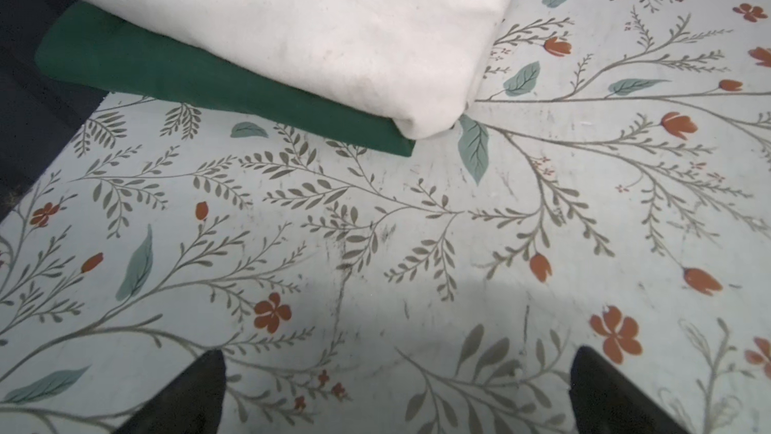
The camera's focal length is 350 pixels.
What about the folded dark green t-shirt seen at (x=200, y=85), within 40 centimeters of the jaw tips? Yes
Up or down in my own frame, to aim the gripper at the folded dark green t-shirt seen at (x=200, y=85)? Up
